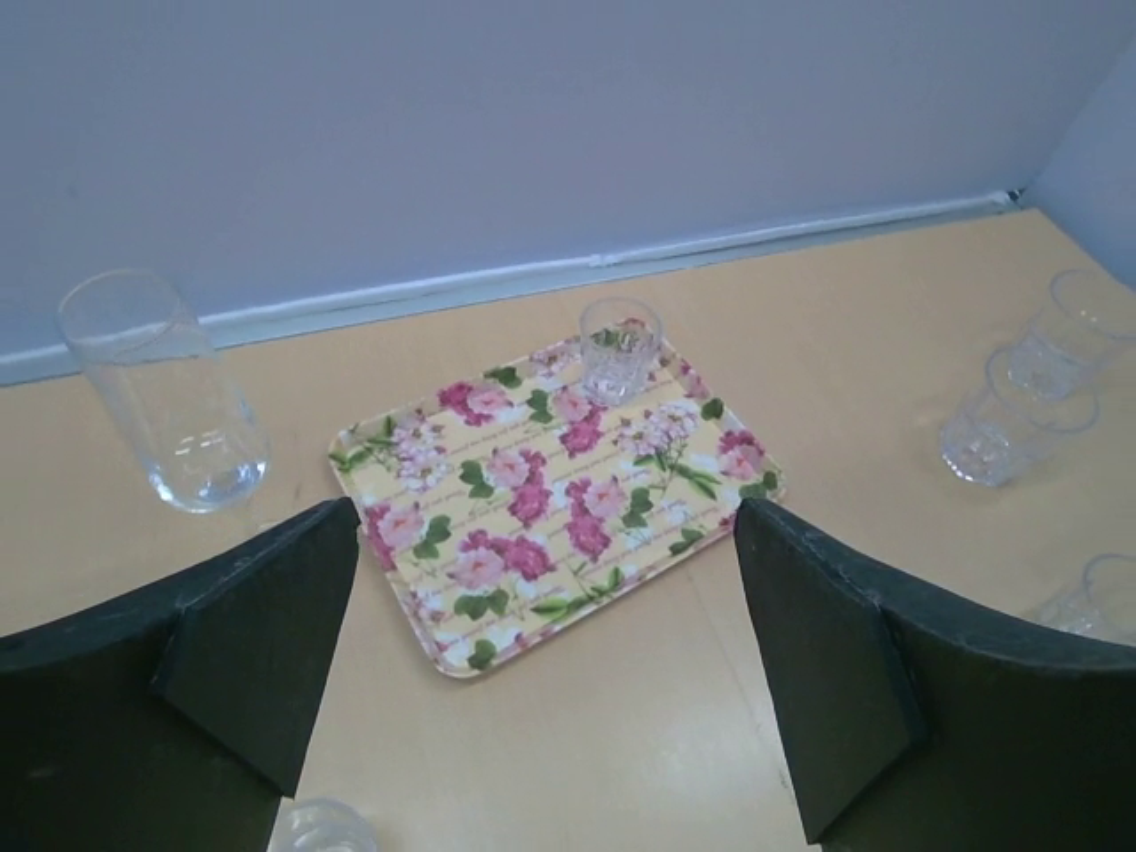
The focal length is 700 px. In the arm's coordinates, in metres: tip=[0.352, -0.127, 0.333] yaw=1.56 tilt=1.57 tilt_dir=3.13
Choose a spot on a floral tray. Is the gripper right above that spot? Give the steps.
Floral tray: pixel (519, 504)
Where the gripper would land: (514, 811)
Offset right in the picture ≈ -0.006 m
Offset up in the picture ≈ 0.200 m
Picture right, in the arm's axes = (cos(yaw), sin(yaw)) = (cos(1.56), sin(1.56)) = (0.011, 1.000)
Picture up, in the arm's axes = (-sin(yaw), cos(yaw)) = (-1.000, 0.011)
Move = offset right × picture right + offset up × picture up = -0.006 × (0.011, 1.000) + 0.200 × (-1.000, 0.011) = (-0.200, -0.004) m
Goal = tip + move = (0.352, -0.127) + (-0.200, -0.004) = (0.152, -0.131) m
Distance to move = √((-0.200)² + (-0.004)²) = 0.200 m
Lined up (within 0.02 m)? 0.200 ≥ 0.02, so no
